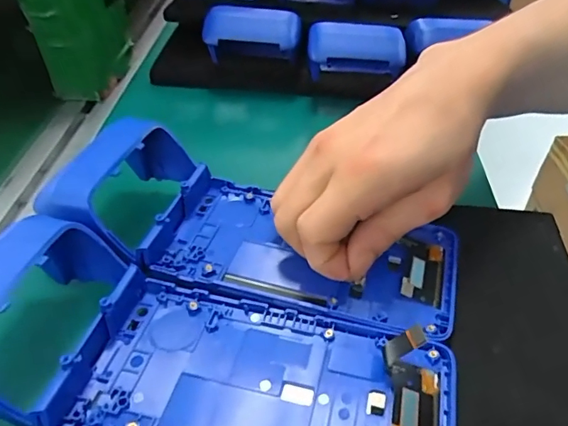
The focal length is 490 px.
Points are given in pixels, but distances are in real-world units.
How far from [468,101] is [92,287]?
22.4 centimetres

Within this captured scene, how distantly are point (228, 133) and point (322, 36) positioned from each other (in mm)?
117

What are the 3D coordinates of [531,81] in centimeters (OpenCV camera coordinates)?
(14.6, -7.8, 27.4)

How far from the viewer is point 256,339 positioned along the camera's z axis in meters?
0.240

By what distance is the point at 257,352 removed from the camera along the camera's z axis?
0.236 meters

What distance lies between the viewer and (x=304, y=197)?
24.6 centimetres

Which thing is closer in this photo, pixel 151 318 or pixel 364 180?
pixel 364 180

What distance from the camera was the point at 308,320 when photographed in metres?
0.245

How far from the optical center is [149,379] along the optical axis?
0.741 feet

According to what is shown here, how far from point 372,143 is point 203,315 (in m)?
0.119

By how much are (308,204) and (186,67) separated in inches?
10.58

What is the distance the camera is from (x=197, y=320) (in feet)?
0.809

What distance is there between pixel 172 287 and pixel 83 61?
0.243 metres

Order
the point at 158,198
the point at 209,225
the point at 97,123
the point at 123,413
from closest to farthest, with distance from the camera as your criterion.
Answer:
the point at 123,413 → the point at 209,225 → the point at 158,198 → the point at 97,123

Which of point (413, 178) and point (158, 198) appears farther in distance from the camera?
point (158, 198)

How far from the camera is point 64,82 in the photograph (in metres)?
0.407

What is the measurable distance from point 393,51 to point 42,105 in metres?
0.294

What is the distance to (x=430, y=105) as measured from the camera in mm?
238

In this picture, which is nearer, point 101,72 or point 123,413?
point 123,413

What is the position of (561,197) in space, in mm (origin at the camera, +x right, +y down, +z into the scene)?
(641, -36, 1075)

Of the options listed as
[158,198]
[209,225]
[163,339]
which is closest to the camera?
[163,339]

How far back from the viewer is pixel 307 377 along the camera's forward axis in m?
0.227

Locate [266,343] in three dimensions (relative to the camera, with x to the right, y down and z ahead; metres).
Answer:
(-0.008, 0.063, 0.239)
